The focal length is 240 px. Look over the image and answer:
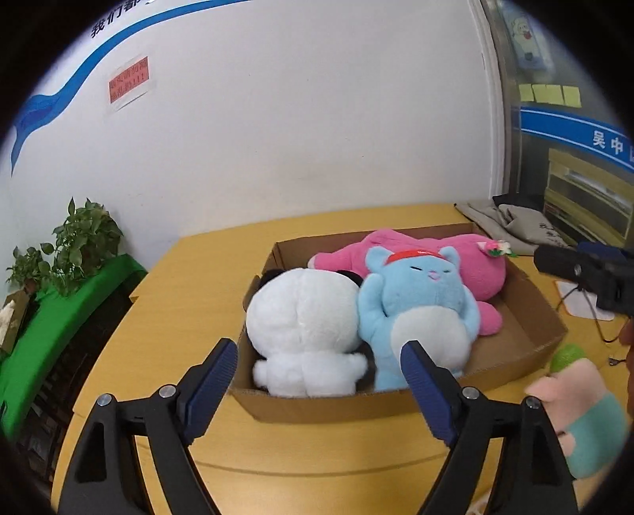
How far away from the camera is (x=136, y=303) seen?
20.50 inches

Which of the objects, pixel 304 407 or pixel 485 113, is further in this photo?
pixel 485 113

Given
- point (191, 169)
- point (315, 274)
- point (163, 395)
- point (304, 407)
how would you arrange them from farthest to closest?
point (191, 169)
point (315, 274)
point (304, 407)
point (163, 395)

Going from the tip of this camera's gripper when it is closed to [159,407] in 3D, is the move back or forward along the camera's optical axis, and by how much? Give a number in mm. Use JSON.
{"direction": "back", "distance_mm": 69}

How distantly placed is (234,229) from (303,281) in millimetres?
645

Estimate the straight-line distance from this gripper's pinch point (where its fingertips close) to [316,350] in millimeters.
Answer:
141

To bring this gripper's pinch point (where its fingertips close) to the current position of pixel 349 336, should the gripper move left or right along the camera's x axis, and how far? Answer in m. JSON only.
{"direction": "right", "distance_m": 0.035}

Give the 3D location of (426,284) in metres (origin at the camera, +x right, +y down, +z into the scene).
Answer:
(0.121, 0.013, 0.259)

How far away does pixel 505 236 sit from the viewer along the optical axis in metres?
0.512

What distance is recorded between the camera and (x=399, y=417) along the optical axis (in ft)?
0.823

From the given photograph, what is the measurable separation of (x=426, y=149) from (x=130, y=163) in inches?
44.04

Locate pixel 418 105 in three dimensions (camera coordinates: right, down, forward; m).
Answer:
(0.336, -0.568, 0.642)

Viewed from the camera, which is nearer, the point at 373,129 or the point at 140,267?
the point at 373,129

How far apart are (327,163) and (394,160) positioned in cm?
23.1

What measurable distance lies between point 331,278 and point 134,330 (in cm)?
47.1

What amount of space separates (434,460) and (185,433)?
27.0 cm

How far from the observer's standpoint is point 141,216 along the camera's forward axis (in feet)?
2.645

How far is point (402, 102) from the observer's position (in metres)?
0.640

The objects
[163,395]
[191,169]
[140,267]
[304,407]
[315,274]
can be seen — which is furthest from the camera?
[140,267]

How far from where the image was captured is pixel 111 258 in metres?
0.807

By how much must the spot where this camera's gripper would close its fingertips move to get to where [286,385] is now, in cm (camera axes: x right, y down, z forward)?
(-3.7, 9.4, 12.9)

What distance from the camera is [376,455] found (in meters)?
0.214

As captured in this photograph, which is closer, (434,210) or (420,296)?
(420,296)

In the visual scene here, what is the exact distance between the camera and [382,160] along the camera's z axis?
75.7 centimetres

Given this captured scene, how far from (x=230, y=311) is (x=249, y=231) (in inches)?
16.05

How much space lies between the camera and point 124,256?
2.808 ft

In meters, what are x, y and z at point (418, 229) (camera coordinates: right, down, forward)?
(0.207, -0.091, 0.482)
